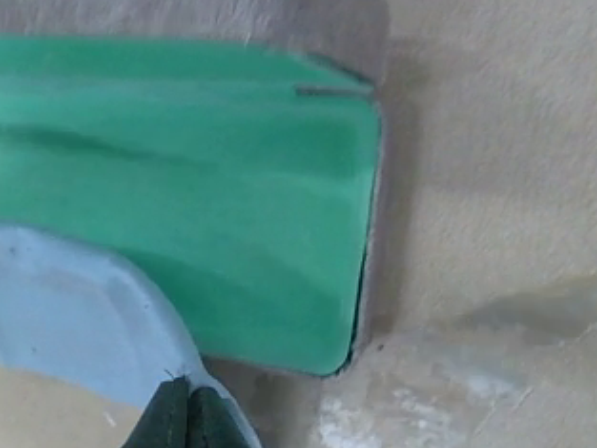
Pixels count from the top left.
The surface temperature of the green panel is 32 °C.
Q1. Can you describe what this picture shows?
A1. A close, blurry view of a flat green panel with rounded corners and a greyish edge, beside a pale blue curved object on a beige, stained surface, with a dark tip at the bottom edge.

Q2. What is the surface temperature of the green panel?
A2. 32 °C

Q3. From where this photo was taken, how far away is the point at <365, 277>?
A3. 17.0 cm

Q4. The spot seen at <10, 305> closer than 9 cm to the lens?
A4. no

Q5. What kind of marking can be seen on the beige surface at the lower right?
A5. Whitish and darker blotchy stains

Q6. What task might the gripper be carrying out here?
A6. Possibly handling a flat item; it's unclear

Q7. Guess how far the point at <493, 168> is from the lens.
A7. 17.5 cm

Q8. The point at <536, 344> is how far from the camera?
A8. 17.6 cm

